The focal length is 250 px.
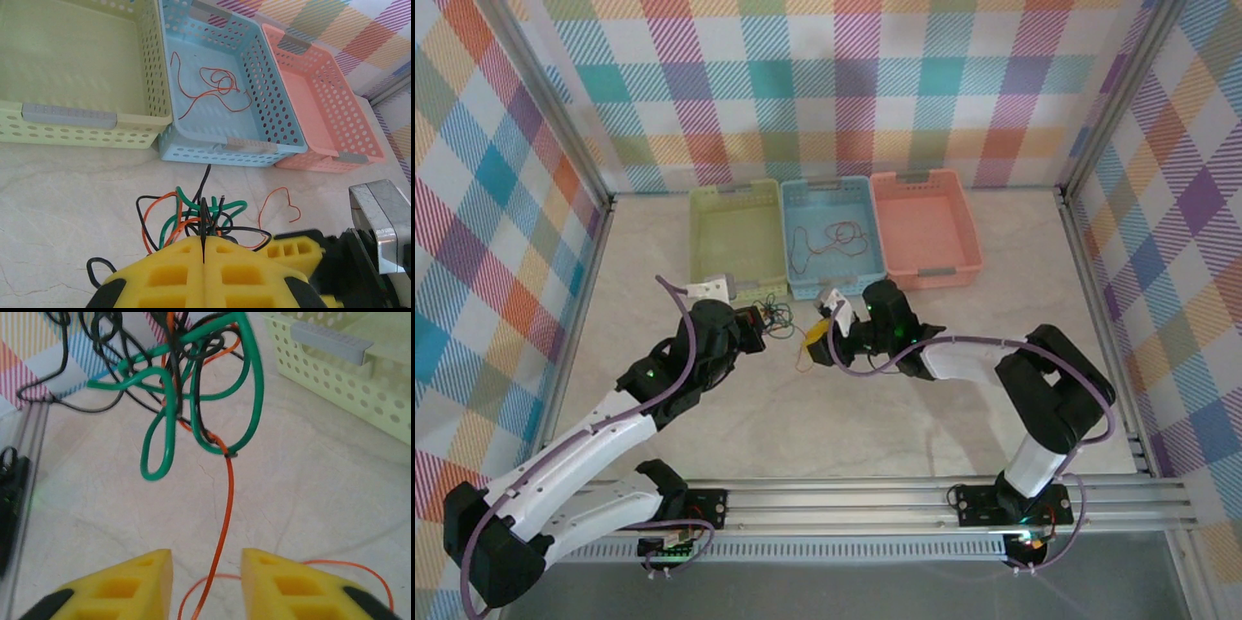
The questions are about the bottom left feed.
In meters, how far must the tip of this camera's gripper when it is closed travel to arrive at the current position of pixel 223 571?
0.12

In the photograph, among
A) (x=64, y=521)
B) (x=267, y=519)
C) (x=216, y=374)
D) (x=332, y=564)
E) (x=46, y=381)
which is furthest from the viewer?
(x=46, y=381)

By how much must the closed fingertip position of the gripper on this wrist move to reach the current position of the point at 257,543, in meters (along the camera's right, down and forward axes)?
(0.043, 0.027, 0.112)

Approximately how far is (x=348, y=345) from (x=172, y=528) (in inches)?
8.24

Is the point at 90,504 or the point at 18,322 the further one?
the point at 18,322

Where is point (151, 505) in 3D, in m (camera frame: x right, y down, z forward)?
(-0.053, 0.040, 0.266)

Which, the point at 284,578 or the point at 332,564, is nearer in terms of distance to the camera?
the point at 284,578

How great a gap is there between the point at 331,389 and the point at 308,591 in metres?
0.24

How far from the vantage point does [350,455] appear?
0.737 ft

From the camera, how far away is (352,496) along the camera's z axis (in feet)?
0.66

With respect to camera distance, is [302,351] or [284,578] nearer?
[284,578]

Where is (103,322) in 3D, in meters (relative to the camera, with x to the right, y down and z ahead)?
(-0.196, -0.285, 0.493)

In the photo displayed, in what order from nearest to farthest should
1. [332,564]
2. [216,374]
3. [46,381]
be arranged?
[332,564] < [216,374] < [46,381]

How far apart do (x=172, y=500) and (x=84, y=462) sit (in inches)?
6.69

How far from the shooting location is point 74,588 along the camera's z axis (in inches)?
2.56

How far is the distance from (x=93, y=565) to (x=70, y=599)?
0.677ft

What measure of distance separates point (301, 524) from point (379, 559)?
0.06 meters

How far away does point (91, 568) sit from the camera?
243 millimetres

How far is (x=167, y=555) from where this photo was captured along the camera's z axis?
84 millimetres

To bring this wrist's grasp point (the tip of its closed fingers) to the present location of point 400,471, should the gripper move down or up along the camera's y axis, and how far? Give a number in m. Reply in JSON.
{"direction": "up", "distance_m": 0.031}

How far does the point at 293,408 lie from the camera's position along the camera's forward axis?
0.28 meters

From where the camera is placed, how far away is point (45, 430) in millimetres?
453

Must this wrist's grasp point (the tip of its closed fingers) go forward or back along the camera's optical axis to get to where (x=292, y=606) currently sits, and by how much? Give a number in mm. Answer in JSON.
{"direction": "back", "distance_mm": 35}

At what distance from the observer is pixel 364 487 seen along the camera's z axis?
203 mm

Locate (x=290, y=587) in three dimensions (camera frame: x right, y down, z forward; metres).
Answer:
(0.026, 0.035, 0.073)

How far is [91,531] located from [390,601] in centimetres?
26.2

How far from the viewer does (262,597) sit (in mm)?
62
